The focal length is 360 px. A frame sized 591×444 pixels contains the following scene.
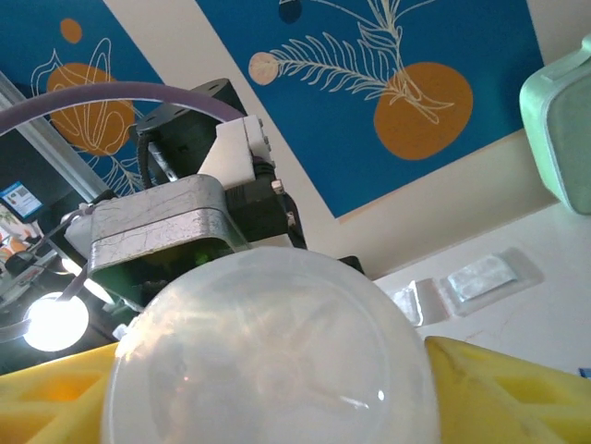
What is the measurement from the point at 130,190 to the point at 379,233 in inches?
20.02

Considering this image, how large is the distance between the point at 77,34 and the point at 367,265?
0.672 meters

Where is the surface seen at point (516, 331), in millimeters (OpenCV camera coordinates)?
(297, 145, 478)

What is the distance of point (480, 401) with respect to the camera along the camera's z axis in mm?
66

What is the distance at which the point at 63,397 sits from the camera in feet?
0.234

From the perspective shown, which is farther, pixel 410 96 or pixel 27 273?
pixel 27 273

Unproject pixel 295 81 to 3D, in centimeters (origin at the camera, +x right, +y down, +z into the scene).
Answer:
(0.4, -22.9, 59.1)

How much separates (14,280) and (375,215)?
0.802 m

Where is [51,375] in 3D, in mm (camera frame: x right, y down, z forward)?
(-47, 30, 70)

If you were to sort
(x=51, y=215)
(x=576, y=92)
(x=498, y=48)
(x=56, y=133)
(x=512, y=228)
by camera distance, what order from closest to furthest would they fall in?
(x=576, y=92)
(x=498, y=48)
(x=512, y=228)
(x=56, y=133)
(x=51, y=215)

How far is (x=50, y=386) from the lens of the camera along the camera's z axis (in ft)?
0.226

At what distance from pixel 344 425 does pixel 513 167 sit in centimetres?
70.7

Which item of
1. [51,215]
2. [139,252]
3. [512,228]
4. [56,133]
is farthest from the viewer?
[51,215]

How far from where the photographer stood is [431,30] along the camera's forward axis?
54.4 cm

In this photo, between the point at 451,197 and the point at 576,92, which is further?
the point at 451,197

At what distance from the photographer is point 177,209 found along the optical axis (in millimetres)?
105

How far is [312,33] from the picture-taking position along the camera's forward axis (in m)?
0.555

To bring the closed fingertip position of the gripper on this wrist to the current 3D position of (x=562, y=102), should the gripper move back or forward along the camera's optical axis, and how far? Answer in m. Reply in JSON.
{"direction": "forward", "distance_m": 0.367}

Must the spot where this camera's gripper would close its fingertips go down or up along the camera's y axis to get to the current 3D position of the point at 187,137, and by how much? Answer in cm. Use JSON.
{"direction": "up", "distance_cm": 7.5}

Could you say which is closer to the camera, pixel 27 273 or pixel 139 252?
pixel 139 252

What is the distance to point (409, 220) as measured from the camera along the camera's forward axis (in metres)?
0.713

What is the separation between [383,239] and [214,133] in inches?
23.94

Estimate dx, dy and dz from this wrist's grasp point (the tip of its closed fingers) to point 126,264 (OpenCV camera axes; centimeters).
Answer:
(-5.0, -2.1, 1.2)

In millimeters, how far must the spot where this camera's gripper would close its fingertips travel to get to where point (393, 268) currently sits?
710

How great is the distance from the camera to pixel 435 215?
2.309 ft

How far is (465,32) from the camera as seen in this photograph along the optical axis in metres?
0.542

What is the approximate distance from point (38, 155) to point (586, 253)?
99.9 cm
